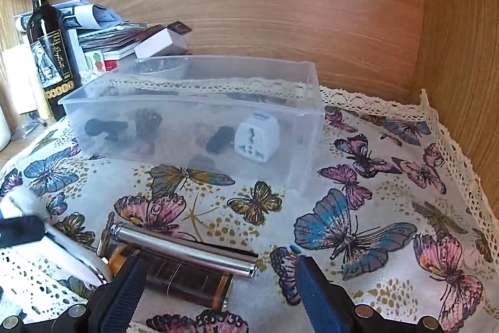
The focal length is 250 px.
- Sorting the dark wine bottle at pixel column 50, row 48 and the shiny metal cylinder at pixel column 181, row 244 by pixel x in ascending order, which comes first, the shiny metal cylinder at pixel column 181, row 244 or the dark wine bottle at pixel column 50, row 48?
= the dark wine bottle
- If the dark wine bottle at pixel column 50, row 48 is tapped gently on its right side as the camera sees it, so it shifts a bit, are the white plug adapter at pixel column 257, row 136 and the dark wine bottle at pixel column 50, row 48 closer together or further apart afterwards?
= further apart
- An arm moving in from the image's right side grabs the first object it reaches horizontally. Which is it, the shiny metal cylinder at pixel column 181, row 244 or the white plug adapter at pixel column 257, row 136?
= the white plug adapter
- A robot ignoring depth compares the image sizes of the brown cartridge at pixel column 185, row 283 and the dark wine bottle at pixel column 50, row 48. Would it overestimate or underestimate the true size of the brown cartridge at pixel column 185, row 283 relative to the dark wine bottle at pixel column 50, row 48?
= overestimate
